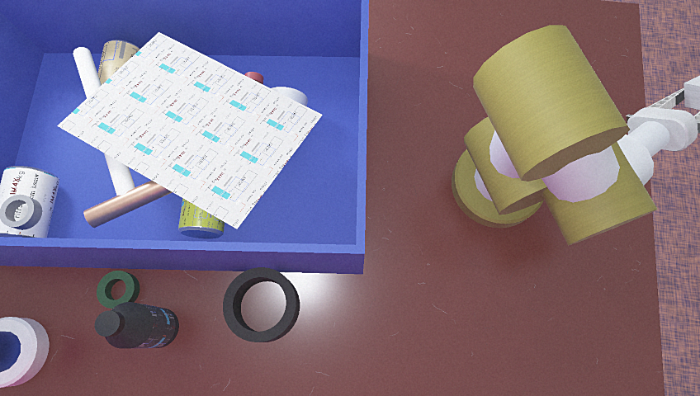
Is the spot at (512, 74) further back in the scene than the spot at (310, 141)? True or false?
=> False
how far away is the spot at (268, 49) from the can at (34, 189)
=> Roughly 43.3 cm
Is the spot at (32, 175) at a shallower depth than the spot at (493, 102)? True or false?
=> False
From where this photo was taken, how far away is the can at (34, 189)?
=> Roughly 69.8 cm
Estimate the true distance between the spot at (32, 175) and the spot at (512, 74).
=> Roughly 69.1 cm
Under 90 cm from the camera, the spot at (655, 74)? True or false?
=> False
